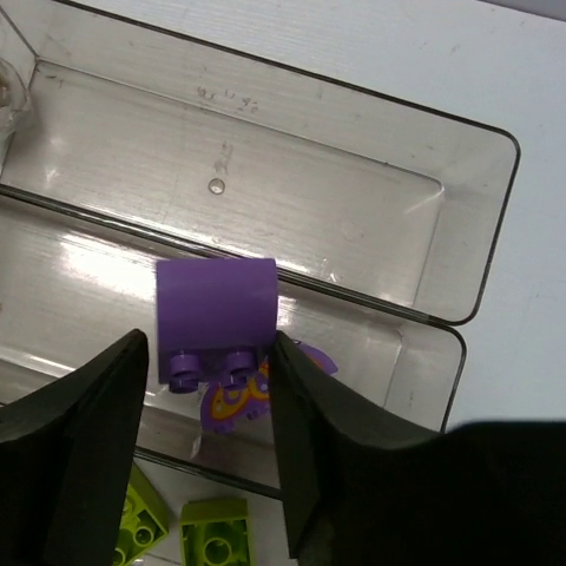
Query: I need to center on the small green brick at pixel (144, 530). Shift left or right?
Result: left
Query: What's the fingertip-to-target distance if the target is the purple lego at pixel (217, 305)?
Result: ~19 millimetres
Query: What is the depth value of the green lego at pixel (215, 527)?
Result: ~208 millimetres
